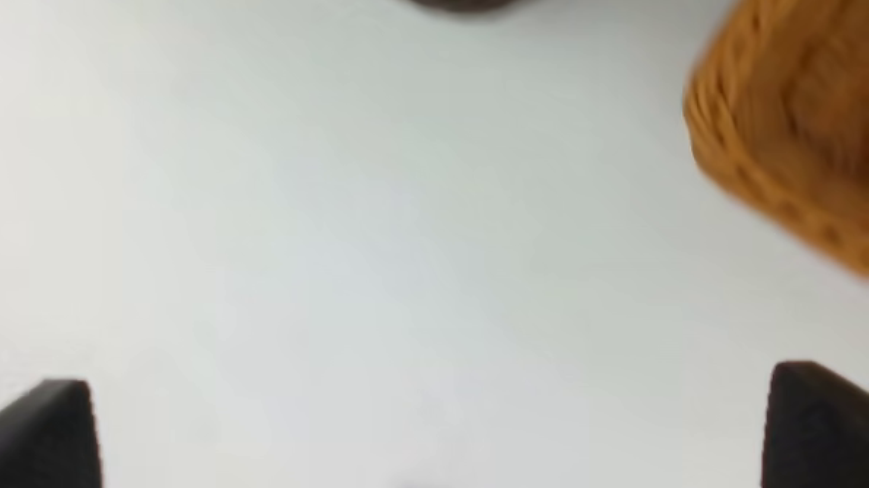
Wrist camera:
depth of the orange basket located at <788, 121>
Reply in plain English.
29.3 centimetres or so.
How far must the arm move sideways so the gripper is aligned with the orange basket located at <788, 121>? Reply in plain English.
Close to 12.5 centimetres right.
